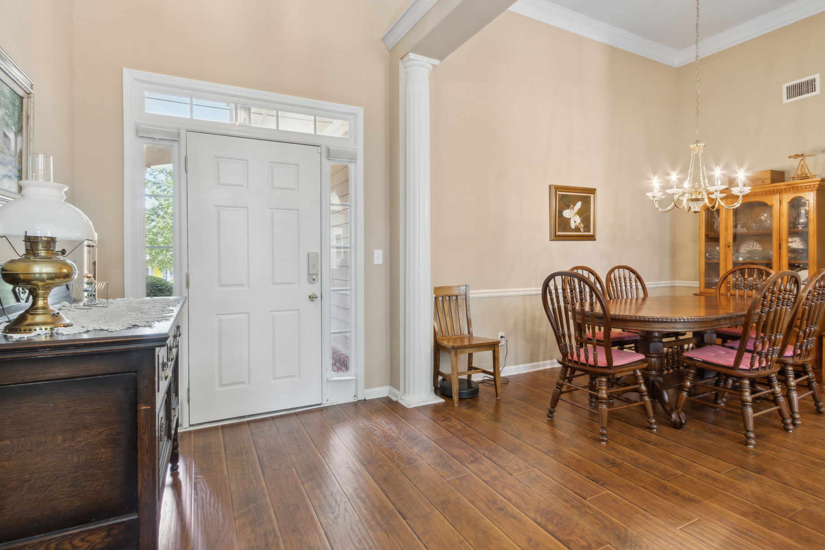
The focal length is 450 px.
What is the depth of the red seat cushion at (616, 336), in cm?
378.5
